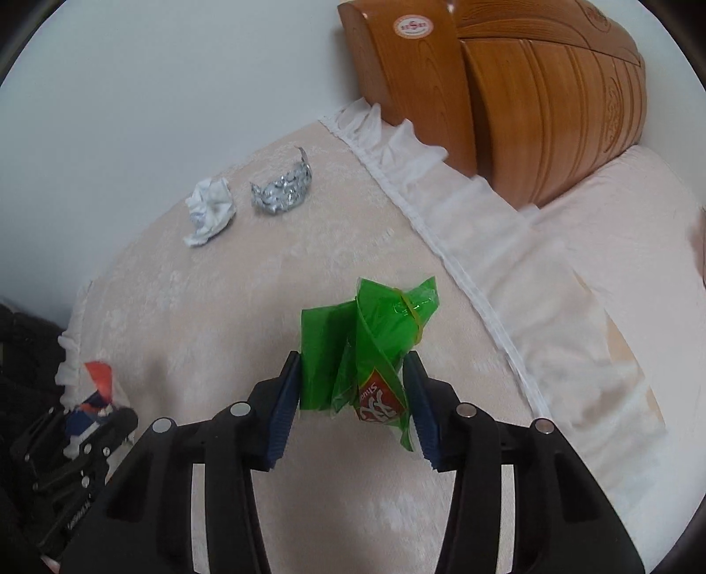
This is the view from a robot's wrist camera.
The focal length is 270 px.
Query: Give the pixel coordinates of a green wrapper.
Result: <375, 344>
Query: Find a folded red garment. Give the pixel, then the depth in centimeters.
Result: I can't spot any folded red garment.
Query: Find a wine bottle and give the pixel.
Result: I don't see a wine bottle.
